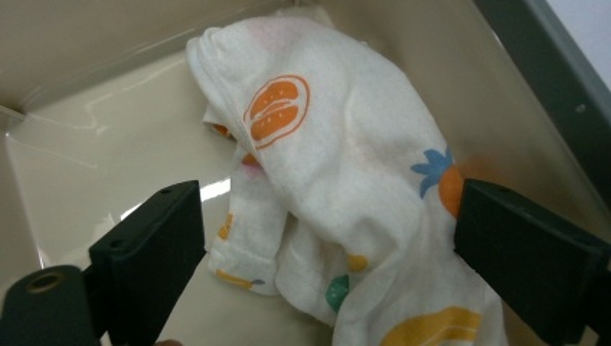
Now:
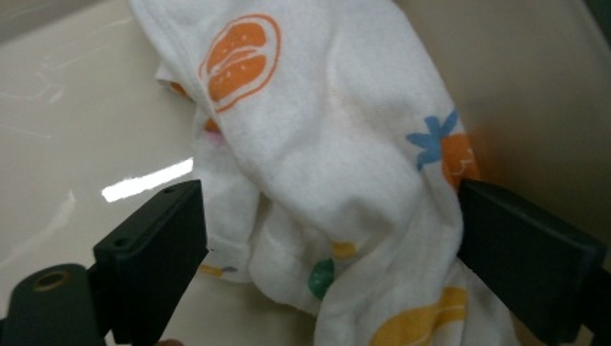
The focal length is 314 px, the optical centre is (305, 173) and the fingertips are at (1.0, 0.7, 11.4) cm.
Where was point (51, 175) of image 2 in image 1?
[93, 200]
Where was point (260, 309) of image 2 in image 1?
[285, 320]
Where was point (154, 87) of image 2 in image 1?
[199, 128]
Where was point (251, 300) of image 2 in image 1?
[278, 311]
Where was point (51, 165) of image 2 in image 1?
[94, 191]
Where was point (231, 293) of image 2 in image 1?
[261, 305]
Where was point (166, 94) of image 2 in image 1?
[208, 134]
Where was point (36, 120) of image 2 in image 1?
[86, 152]
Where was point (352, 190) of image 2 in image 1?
[364, 212]
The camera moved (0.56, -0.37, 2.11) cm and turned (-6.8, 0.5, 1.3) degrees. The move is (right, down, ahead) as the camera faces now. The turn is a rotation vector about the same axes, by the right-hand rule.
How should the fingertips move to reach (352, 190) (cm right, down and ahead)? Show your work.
In image 1: (364, 212)
Lens distortion: small
Corrected for the turn = (364, 212) rotated by (6.8, -0.5, -1.3) degrees = (361, 173)
Shift in y = 173 - 190 = -17 px
Pixels from centre = 173 - 173 = 0 px
Depth = (focal length * move down - pixels from centre * move ahead) / shift = (314 * (-0.37) - 0 * 2.11) / (-17) = (-116.18 - 0) / (-17) = -116.18 / (-17) = 6.8 cm
Right of the camera = (x - centre x) * depth / focal length = (352 - 305) * 6.8 / 314 = 1.0 cm
Down from the camera = (y - centre y) * depth / focal length = (190 - 173) * 6.8 / 314 = 0.4 cm
From the fingertips = (right, down, depth) - fingertips = (1.0, 0.4, 6.8) - (1.0, 0.7, 11.4) = (0.0, -0.3, -4.6) cm
Would the fingertips close on that exact spot? maybe
